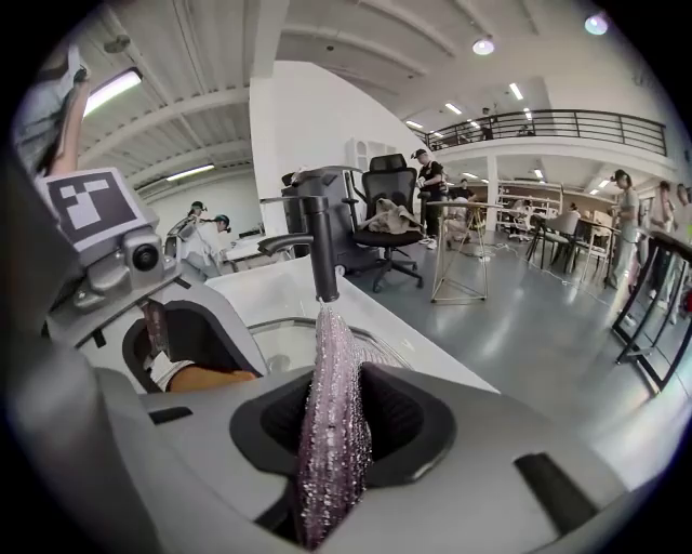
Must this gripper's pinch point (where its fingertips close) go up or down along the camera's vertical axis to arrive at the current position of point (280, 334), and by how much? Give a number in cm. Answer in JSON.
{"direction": "down", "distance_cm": 2.5}

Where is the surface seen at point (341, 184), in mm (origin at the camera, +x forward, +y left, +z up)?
(1322, 69, 850)

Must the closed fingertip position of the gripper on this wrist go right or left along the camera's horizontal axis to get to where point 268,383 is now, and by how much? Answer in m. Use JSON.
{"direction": "left", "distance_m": 0.033}

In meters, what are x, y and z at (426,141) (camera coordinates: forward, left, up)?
(4.472, -2.793, 5.007)

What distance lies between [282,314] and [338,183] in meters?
1.39

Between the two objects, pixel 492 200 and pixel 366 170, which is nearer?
pixel 366 170

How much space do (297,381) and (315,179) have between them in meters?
1.52

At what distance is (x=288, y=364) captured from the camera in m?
0.17

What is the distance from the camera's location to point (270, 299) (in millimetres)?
326

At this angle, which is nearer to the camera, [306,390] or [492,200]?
[306,390]

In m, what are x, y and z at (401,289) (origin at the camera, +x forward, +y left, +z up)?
(1.270, -0.424, -0.074)

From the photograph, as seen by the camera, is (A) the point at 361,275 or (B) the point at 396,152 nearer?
(A) the point at 361,275

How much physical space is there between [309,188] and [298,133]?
1489 mm

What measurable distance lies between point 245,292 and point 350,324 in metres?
0.30

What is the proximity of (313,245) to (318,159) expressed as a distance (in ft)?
8.75

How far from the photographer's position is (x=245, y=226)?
11.511ft

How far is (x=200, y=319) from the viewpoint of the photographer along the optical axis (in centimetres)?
9.0

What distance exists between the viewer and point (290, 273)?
1.486ft

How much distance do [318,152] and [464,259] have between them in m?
2.59

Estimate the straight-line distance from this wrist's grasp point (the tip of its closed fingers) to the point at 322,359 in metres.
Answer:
0.03

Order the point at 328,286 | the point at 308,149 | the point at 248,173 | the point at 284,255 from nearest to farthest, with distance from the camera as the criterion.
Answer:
the point at 328,286 → the point at 284,255 → the point at 308,149 → the point at 248,173

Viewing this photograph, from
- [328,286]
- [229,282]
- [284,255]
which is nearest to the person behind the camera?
[328,286]

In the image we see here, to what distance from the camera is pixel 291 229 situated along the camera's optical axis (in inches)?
71.64

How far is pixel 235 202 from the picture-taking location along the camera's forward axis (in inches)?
127.66

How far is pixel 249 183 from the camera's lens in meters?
3.31

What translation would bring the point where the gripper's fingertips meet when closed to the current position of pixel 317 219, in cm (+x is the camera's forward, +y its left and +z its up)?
(13.2, 4.1, 14.7)

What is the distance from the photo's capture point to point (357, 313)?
9.62 inches
